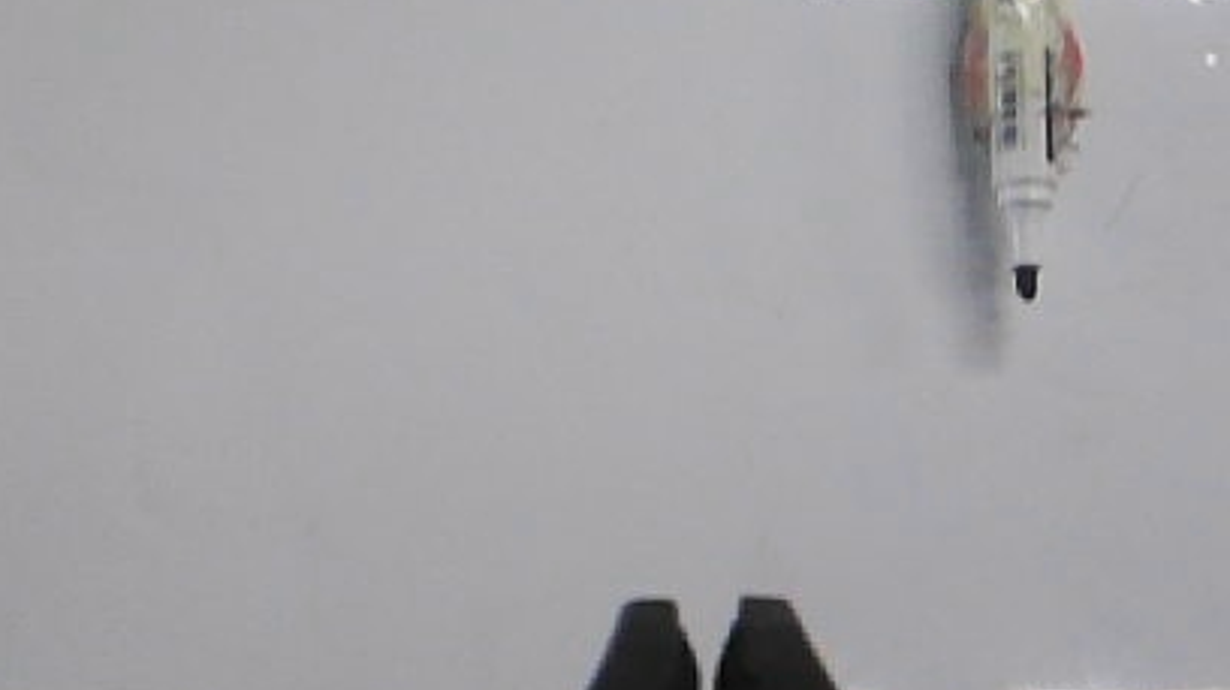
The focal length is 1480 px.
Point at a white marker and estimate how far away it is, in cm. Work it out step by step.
Position in the image: (1023, 10)
Edge pixels: (978, 27), (1065, 17)
Size in the image = sqrt((1065 - 978)^2 + (27 - 17)^2) = 88 px
Real size ≈ 2.0 cm
Depth = focal length * real size / size in the image = 1480 * 2.0 / 88 = 33.6 cm
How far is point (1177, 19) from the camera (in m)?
0.376
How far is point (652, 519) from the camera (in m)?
0.329
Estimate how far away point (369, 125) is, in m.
0.357
